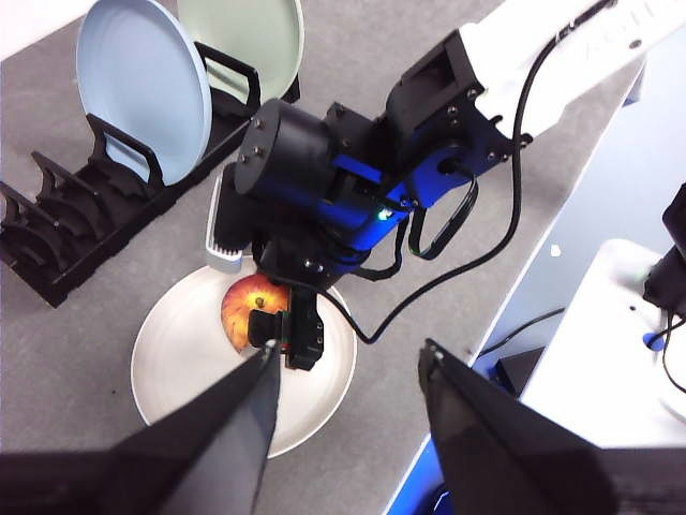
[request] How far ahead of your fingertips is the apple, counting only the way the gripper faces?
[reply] 32.7 cm.
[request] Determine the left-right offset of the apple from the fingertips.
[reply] Left: 9.6 cm.
